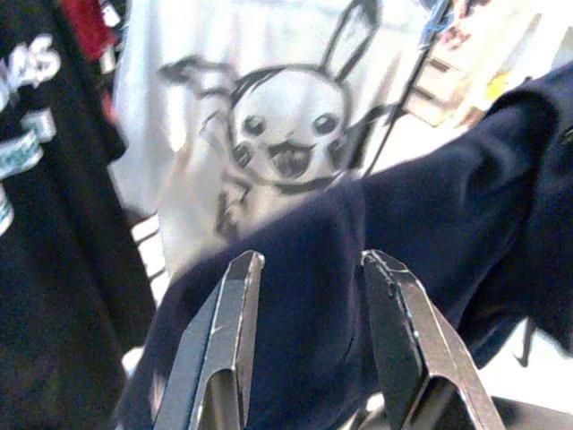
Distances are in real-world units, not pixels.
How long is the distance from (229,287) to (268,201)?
1.818 ft

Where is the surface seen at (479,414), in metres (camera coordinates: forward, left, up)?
(0.062, -0.033, -0.034)

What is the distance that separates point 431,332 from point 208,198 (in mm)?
602

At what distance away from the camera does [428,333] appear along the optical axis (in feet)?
0.238

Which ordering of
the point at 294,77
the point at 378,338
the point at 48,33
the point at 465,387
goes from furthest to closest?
the point at 294,77 > the point at 48,33 > the point at 378,338 > the point at 465,387

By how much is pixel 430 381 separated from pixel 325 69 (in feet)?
1.540

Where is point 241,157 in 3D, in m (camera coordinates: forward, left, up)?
(0.592, 0.072, 0.090)

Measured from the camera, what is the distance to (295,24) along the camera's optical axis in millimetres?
447

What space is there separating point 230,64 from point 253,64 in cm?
3.2

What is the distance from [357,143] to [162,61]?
296 mm

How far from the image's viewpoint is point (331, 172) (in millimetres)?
578

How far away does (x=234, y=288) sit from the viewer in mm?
87

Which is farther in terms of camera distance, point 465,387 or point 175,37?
point 175,37

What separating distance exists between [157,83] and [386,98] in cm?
32.3

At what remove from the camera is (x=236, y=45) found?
470mm

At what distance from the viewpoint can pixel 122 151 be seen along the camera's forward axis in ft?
1.641

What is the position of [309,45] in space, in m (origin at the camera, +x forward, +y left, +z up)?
(0.462, -0.030, 0.213)

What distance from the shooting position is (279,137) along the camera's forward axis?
0.556 m

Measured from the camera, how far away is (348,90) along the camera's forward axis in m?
0.495

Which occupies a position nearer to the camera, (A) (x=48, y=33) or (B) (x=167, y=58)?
(A) (x=48, y=33)

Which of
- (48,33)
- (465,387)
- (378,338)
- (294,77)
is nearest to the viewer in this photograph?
(465,387)

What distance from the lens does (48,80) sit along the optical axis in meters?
0.369

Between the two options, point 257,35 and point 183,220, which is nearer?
point 257,35
